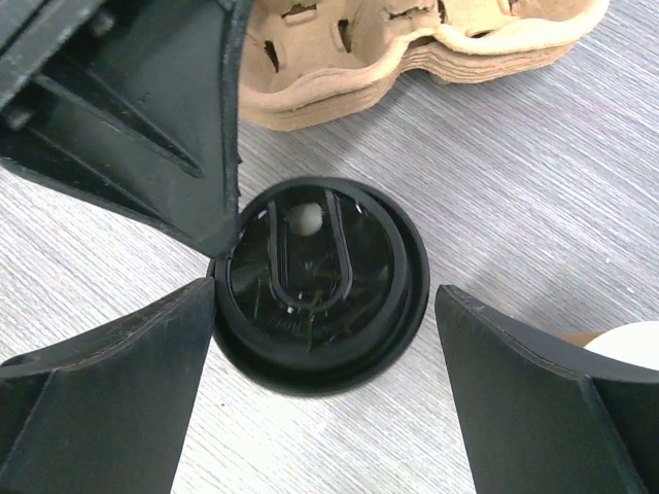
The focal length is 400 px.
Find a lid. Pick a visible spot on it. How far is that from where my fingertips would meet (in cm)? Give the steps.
Where the fingertips would meet: at (323, 295), depth ≈ 14.9 cm
Lid: at (319, 278), depth ≈ 14.8 cm
Ahead = object depth − fingertip depth = 14.8 − 14.9 = -0.1 cm
Right of the fingertips ≈ -0.1 cm
Down from the fingertips ≈ -0.6 cm
Straight-line distance = √(ahead² + right² + down²) = √((-0.1)² + (-0.1)² + (-0.6)²) = 0.6 cm
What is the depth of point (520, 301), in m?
0.247
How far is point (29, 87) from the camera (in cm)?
9.2
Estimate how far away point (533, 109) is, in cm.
26.3
